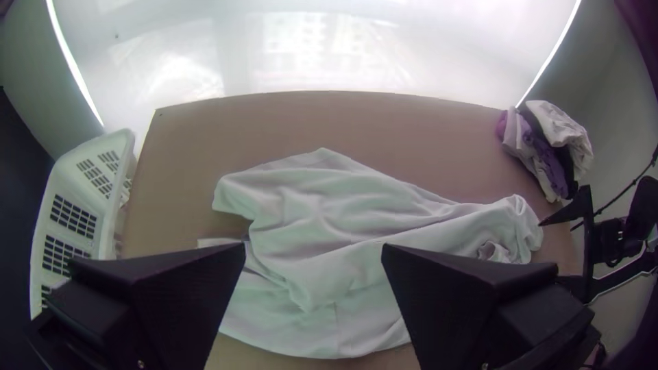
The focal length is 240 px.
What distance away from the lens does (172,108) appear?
48.4 cm

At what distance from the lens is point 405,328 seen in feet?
0.968

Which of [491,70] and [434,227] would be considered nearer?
[434,227]

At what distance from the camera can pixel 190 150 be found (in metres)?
0.425

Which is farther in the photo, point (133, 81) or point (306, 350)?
point (133, 81)

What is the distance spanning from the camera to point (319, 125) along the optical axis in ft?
1.580

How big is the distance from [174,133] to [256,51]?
33.3cm

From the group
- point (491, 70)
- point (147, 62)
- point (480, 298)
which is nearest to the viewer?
point (480, 298)

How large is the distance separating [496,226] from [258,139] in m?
0.510

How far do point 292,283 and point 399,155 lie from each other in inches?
13.07

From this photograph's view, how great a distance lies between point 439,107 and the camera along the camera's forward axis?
0.573 metres

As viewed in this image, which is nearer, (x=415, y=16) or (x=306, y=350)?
(x=306, y=350)

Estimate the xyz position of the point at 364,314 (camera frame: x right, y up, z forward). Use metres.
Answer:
(0.076, -0.184, 0.308)

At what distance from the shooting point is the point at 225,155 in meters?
0.426

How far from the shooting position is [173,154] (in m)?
0.417

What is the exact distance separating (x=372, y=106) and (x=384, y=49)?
0.849 ft

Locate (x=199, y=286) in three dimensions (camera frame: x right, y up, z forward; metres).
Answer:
(-0.037, -0.032, 0.067)

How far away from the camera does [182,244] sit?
33.4cm

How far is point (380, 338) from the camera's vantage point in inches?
11.37

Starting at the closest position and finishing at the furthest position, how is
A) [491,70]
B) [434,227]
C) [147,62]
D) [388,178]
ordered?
1. [434,227]
2. [388,178]
3. [147,62]
4. [491,70]

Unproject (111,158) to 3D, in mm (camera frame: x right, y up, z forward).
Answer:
(-519, 80, 443)

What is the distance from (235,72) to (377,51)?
0.438 m

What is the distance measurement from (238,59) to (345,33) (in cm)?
31.3
